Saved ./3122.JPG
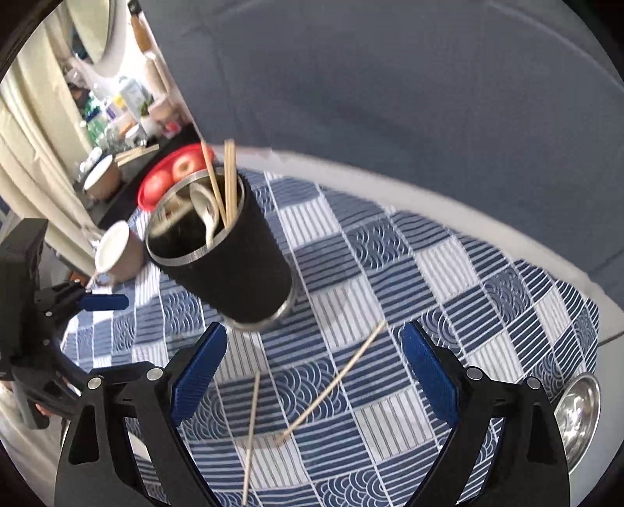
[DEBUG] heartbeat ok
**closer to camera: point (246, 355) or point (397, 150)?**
point (246, 355)

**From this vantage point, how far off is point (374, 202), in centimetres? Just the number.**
35.5

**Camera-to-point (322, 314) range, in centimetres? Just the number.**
28.4

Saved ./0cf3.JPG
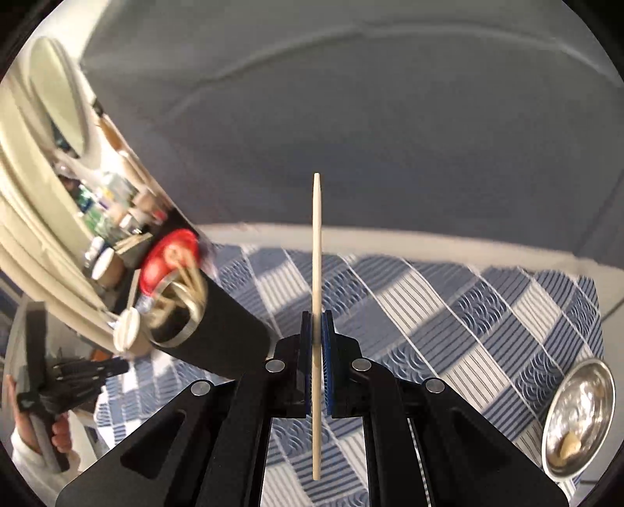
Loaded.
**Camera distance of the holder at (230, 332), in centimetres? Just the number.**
25.0

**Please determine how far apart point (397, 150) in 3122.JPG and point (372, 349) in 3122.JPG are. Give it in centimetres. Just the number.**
27.4

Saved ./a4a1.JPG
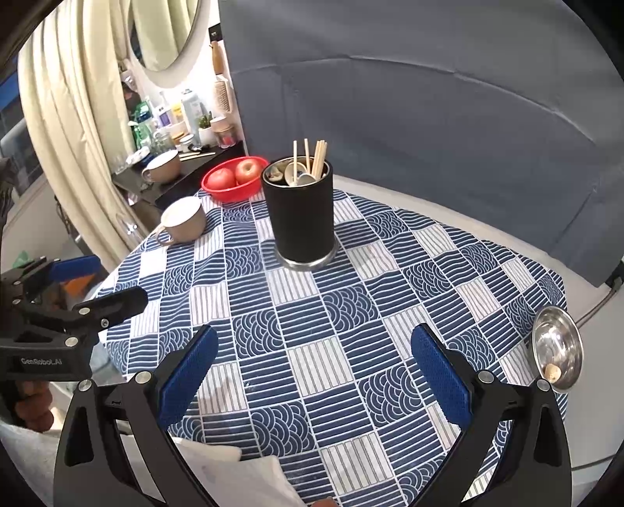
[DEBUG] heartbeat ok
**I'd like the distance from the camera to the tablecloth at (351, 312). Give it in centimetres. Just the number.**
35.7

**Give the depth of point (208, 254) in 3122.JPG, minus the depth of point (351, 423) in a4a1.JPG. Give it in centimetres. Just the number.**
-9.4

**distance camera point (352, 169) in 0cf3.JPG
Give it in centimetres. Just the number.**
31.2

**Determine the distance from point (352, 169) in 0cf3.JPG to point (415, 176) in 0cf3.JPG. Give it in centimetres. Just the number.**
8.7

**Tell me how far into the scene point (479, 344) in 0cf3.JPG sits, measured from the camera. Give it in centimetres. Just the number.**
24.3

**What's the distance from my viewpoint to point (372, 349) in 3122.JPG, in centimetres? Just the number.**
25.4

